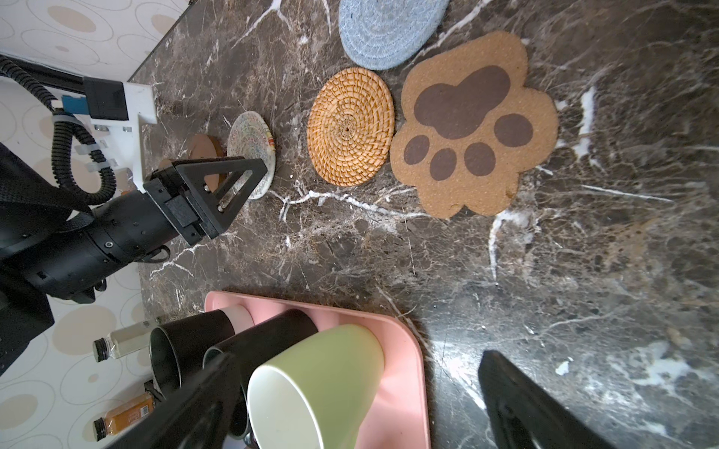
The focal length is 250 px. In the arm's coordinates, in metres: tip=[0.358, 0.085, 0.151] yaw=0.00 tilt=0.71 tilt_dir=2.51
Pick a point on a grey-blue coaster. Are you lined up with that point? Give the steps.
Grey-blue coaster: at (385, 28)
Spot straight below the gripper: (451, 276)
Error right in the picture ≈ -0.057 m
Error up in the picture ≈ 0.199 m
Picture right, in the arm's axes = (cos(yaw), sin(yaw)) = (cos(0.00), sin(0.00)) = (1.000, 0.000)
Picture up, in the arm's axes = (-sin(yaw), cos(yaw)) = (0.000, 1.000)
Move = error right * picture right + error up * picture up = -0.057 * (1.000, 0.000) + 0.199 * (0.000, 1.000) = (-0.057, 0.199) m
New position = tip + move = (0.358, 0.085) + (-0.057, 0.199) = (0.301, 0.284) m
Length of the move = sqrt((-0.057)^2 + 0.199^2) = 0.207 m
Lined up (within 0.02 m)? 0.207 >= 0.02, so no
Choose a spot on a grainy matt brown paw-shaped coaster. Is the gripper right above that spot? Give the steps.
Grainy matt brown paw-shaped coaster: at (478, 131)
Spot straight below the gripper: (451, 276)
Error right in the picture ≈ 0.018 m
Error up in the picture ≈ 0.106 m
Picture right, in the arm's axes = (cos(yaw), sin(yaw)) = (cos(0.00), sin(0.00)) = (1.000, 0.000)
Picture up, in the arm's axes = (-sin(yaw), cos(yaw)) = (0.000, 1.000)
Move = error right * picture right + error up * picture up = 0.018 * (1.000, 0.000) + 0.106 * (0.000, 1.000) = (0.018, 0.106) m
New position = tip + move = (0.358, 0.085) + (0.018, 0.106) = (0.376, 0.191) m
Length of the move = sqrt(0.018^2 + 0.106^2) = 0.108 m
Lined up (within 0.02 m)? 0.108 >= 0.02, so no
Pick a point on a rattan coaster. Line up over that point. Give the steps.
Rattan coaster: at (350, 125)
Spot straight below the gripper: (451, 276)
Error right in the picture ≈ -0.096 m
Error up in the picture ≈ 0.128 m
Picture right, in the arm's axes = (cos(yaw), sin(yaw)) = (cos(0.00), sin(0.00)) = (1.000, 0.000)
Picture up, in the arm's axes = (-sin(yaw), cos(yaw)) = (0.000, 1.000)
Move = error right * picture right + error up * picture up = -0.096 * (1.000, 0.000) + 0.128 * (0.000, 1.000) = (-0.096, 0.128) m
New position = tip + move = (0.358, 0.085) + (-0.096, 0.128) = (0.262, 0.213) m
Length of the move = sqrt((-0.096)^2 + 0.128^2) = 0.160 m
Lined up before the move (within 0.02 m)? 0.160 >= 0.02, so no
